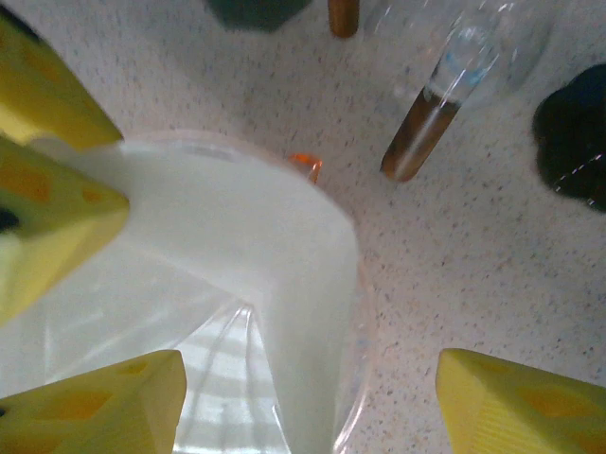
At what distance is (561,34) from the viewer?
0.828 ft

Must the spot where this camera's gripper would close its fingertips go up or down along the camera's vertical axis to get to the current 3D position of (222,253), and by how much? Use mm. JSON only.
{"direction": "up", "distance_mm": 27}

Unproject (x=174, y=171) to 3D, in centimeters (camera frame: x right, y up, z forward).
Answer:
(-3.4, 1.6, 9.7)

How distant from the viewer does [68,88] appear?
10.2cm

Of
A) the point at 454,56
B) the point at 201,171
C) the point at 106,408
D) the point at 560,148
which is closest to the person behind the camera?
the point at 106,408

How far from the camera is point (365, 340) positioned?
10.05 inches

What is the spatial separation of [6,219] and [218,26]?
256 mm

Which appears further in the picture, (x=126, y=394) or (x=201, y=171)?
(x=201, y=171)

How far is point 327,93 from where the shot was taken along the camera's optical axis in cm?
26.3

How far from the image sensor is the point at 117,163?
92mm

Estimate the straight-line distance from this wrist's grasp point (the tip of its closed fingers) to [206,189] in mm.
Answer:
55

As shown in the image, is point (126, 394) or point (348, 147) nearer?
point (126, 394)

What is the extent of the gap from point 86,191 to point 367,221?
19.7 cm

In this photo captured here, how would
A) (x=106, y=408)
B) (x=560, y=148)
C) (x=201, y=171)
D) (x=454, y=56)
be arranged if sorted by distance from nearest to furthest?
(x=106, y=408)
(x=201, y=171)
(x=454, y=56)
(x=560, y=148)

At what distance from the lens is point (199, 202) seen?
106 millimetres

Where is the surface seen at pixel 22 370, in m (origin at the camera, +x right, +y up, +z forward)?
(-0.188, -0.093, 0.245)

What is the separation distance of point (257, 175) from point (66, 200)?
42 millimetres

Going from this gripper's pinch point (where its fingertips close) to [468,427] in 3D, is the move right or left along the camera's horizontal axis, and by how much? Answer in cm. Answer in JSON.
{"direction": "right", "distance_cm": 3.3}

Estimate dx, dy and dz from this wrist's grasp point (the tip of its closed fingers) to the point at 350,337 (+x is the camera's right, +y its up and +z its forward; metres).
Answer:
(0.031, -0.039, 0.163)

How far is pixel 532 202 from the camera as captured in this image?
0.820 feet

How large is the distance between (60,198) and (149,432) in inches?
2.03

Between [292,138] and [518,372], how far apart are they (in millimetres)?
218

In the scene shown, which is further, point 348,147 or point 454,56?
point 348,147

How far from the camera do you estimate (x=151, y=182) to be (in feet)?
0.322

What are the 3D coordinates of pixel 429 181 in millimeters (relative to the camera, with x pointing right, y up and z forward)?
(86, 34, 256)

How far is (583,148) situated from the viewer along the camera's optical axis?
238mm

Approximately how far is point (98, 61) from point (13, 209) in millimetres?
267
